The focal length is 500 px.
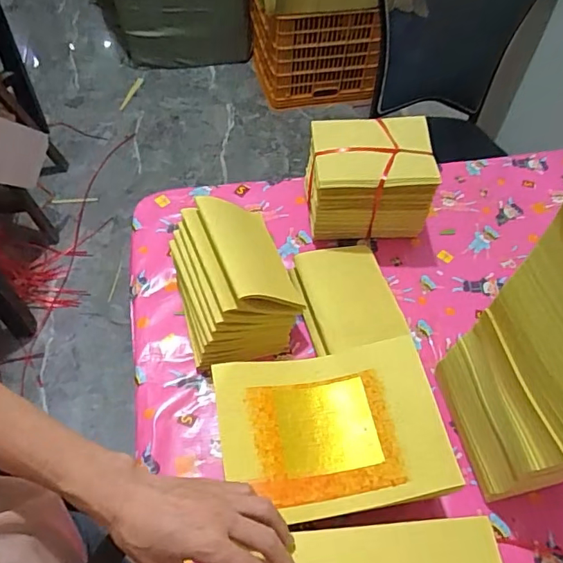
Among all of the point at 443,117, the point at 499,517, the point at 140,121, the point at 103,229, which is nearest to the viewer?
the point at 499,517

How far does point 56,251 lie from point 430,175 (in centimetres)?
133.0

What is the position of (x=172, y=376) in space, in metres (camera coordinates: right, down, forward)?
(-0.136, 0.119, 0.628)

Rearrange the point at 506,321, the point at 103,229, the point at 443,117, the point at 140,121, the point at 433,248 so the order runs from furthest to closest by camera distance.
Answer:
1. the point at 140,121
2. the point at 103,229
3. the point at 443,117
4. the point at 433,248
5. the point at 506,321

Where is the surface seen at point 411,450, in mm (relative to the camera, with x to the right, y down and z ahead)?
(129, 167, 498)

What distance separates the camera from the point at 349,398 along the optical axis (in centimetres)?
53.3

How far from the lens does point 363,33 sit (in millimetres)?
1700

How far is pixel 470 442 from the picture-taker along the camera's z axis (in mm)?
575

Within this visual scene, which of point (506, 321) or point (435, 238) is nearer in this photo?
point (506, 321)

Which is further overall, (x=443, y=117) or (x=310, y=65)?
(x=310, y=65)

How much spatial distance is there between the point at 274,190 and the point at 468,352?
38.9 cm

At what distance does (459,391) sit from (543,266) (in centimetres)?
21.1

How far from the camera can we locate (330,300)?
652mm

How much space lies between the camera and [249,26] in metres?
1.954

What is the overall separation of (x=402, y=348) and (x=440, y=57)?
3.361ft

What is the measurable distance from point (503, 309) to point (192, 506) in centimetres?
33.2

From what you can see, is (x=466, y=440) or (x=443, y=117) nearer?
(x=466, y=440)

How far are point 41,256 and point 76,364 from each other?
413mm

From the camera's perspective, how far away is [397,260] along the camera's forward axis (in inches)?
28.83

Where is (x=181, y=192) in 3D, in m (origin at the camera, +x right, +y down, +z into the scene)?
(-0.155, -0.138, 0.777)

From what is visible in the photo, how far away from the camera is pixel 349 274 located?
0.672 meters

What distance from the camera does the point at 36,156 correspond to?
139.3 cm

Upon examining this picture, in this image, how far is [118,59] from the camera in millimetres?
2152
